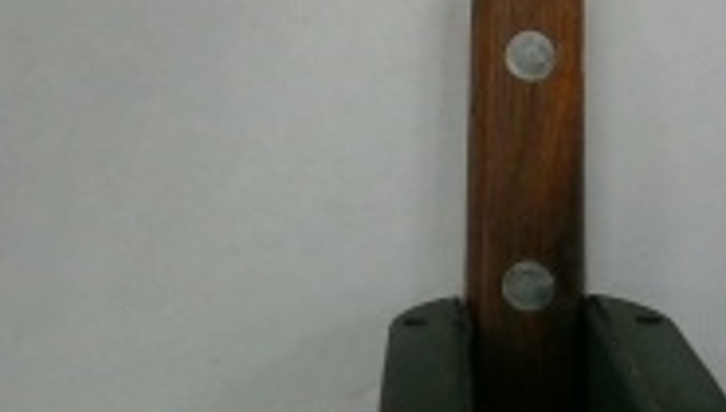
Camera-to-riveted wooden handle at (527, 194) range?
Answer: roughly 91 millimetres
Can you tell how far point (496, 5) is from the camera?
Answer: roughly 93 millimetres
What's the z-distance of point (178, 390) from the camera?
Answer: roughly 111 millimetres
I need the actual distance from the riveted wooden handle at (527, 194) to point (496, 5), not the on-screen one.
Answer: roughly 20 millimetres
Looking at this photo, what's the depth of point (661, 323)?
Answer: roughly 86 millimetres
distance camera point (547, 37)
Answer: roughly 92 millimetres
